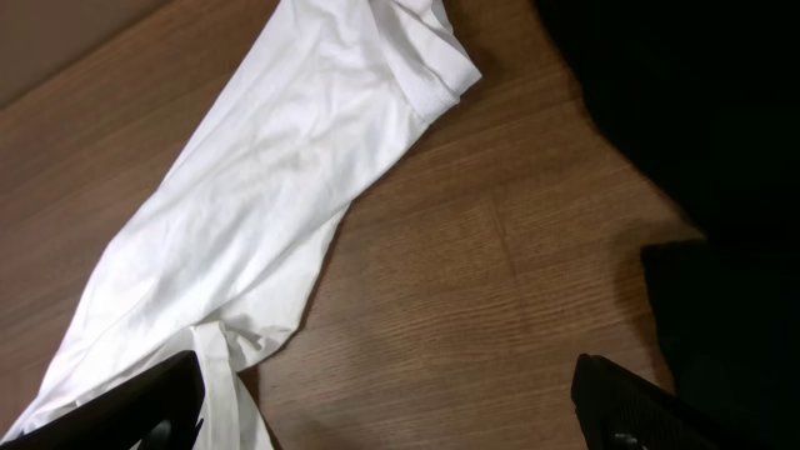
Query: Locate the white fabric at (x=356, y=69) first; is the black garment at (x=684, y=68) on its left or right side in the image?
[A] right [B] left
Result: A
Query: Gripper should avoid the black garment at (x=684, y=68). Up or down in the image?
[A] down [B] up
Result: A
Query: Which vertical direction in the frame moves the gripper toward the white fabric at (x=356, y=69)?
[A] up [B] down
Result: A
